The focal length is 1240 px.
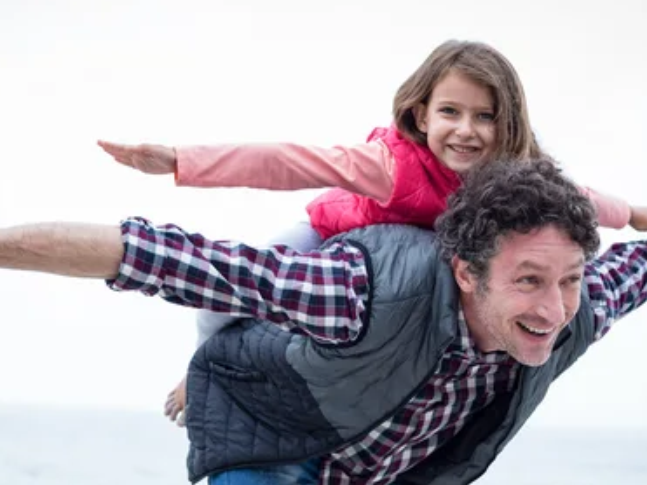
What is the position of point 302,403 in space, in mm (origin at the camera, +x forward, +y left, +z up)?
(1908, 32, -248)

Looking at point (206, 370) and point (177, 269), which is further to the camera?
point (206, 370)

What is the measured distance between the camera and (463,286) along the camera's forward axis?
1.89 m

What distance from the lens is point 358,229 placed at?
6.61 feet

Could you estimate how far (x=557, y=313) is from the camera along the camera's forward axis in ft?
6.02

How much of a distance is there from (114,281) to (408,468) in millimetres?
703

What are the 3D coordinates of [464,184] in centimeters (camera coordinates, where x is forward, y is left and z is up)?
(195, -22, 9)

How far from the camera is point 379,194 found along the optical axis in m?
2.07

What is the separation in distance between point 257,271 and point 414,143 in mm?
544

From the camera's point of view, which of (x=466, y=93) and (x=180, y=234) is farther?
(x=466, y=93)

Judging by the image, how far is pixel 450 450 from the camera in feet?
6.89

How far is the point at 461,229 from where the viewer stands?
1.88 metres

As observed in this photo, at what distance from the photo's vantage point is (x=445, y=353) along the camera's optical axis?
1.90m

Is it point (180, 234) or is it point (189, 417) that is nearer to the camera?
point (180, 234)

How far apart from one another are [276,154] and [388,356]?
15.3 inches

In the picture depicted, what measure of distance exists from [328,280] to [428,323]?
176 millimetres

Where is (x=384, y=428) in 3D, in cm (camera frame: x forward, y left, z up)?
(198, -10, -30)

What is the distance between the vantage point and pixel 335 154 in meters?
2.04

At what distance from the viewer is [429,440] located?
2071mm

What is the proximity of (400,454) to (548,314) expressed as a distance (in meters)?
0.39

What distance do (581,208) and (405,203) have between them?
1.06 ft
